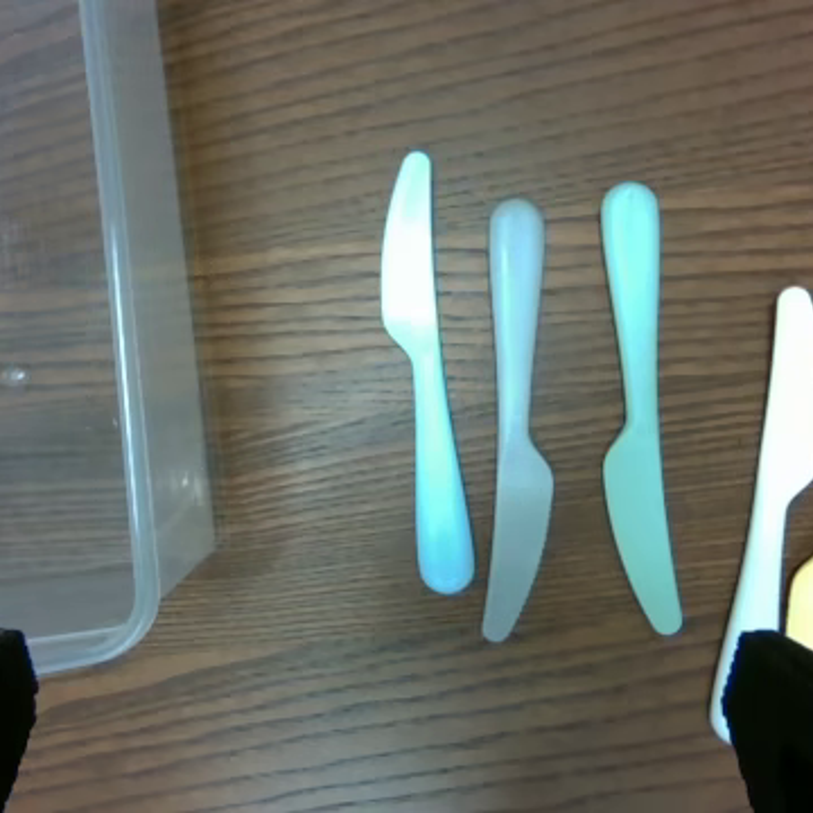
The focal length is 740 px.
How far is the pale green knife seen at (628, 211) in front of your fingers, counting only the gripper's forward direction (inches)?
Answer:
Roughly 8.8 in.
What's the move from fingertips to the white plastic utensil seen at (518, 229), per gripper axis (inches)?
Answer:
2.3 in to the right, then 0.5 in up, then 8.8 in forward.
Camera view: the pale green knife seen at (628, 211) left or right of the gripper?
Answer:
Right.
